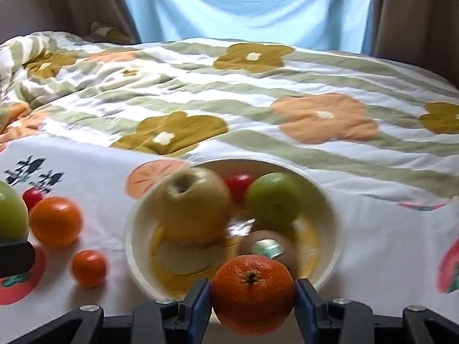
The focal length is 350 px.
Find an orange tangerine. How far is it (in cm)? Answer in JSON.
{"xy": [253, 295], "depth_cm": 12.3}
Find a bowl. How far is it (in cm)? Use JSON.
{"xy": [331, 216], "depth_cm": 31.5}
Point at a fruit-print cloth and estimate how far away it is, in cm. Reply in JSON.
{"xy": [84, 170], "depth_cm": 42.8}
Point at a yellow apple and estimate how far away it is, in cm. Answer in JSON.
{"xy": [193, 210], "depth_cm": 29.1}
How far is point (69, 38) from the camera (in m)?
1.391
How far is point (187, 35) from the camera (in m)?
1.585
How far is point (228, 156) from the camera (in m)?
0.731
